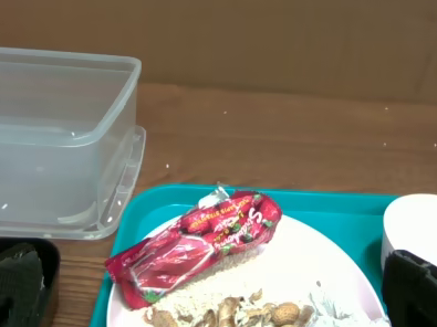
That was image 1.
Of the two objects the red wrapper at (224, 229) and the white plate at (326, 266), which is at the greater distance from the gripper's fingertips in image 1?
the white plate

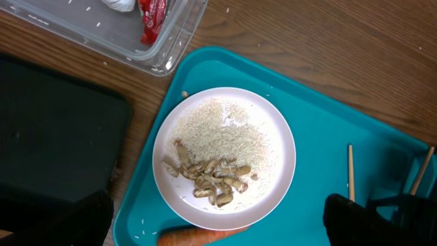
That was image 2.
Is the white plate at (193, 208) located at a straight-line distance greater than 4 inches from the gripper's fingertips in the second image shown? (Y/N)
Y

